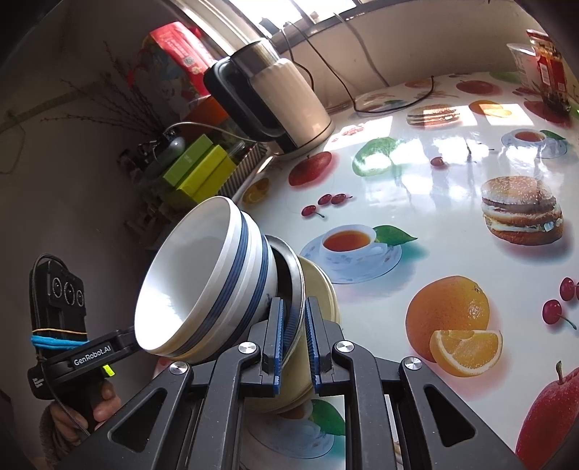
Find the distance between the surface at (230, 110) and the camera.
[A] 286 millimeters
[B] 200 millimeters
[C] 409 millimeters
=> A
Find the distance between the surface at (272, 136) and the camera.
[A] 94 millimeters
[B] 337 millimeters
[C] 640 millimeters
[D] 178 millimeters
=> B
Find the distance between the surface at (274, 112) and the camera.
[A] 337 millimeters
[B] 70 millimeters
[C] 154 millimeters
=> A
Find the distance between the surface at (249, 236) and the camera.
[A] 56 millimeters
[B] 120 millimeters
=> B
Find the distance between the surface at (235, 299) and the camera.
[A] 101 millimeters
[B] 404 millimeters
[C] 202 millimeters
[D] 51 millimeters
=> A
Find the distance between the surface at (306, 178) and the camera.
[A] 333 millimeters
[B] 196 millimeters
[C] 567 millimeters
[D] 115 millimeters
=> A
